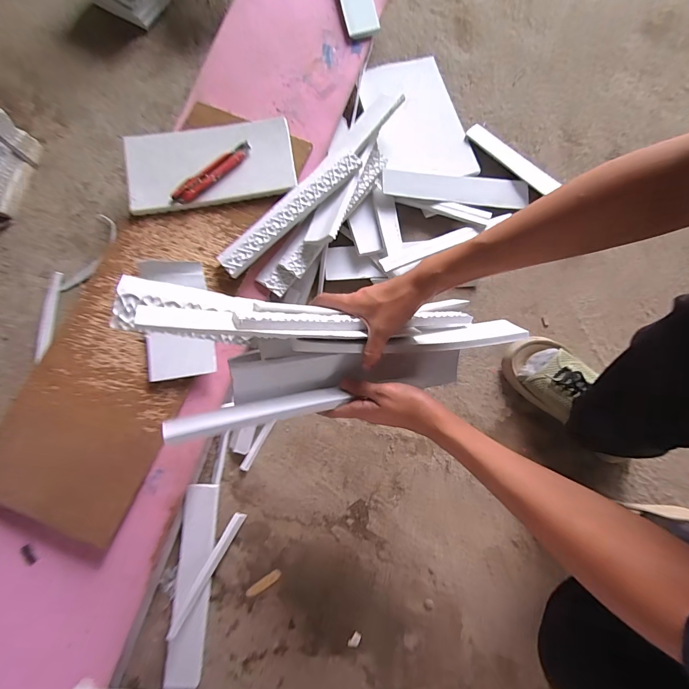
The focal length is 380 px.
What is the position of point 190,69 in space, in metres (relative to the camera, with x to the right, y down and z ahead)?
(-0.309, -0.551, 0.754)

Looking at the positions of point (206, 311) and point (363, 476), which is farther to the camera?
point (363, 476)

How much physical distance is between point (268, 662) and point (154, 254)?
2.111 ft

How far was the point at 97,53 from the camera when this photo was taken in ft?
2.523

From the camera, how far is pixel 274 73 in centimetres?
67.7

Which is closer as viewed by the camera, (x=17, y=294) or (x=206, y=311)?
(x=206, y=311)

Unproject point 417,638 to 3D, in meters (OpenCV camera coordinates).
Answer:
(0.109, 0.437, 0.558)

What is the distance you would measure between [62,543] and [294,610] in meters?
0.348

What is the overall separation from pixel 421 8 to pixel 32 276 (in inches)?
36.22

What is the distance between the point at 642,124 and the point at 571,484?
2.608 ft

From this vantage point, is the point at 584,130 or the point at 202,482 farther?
the point at 584,130

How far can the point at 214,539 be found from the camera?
1.906 ft

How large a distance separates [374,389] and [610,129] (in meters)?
0.752

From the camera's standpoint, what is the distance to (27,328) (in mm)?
647

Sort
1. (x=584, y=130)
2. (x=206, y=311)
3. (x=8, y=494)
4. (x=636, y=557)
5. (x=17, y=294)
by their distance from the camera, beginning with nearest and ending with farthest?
1. (x=636, y=557)
2. (x=206, y=311)
3. (x=8, y=494)
4. (x=17, y=294)
5. (x=584, y=130)

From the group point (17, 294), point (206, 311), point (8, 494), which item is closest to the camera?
point (206, 311)

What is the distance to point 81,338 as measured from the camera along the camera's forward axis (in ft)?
1.901

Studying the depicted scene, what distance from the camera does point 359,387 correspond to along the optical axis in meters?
0.394

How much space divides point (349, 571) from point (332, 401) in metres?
0.346

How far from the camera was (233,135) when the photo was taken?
0.623 metres

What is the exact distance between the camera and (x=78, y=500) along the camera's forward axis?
534mm

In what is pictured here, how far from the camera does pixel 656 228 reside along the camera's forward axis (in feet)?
0.956

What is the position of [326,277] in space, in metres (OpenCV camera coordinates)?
(-0.032, -0.118, 0.660)
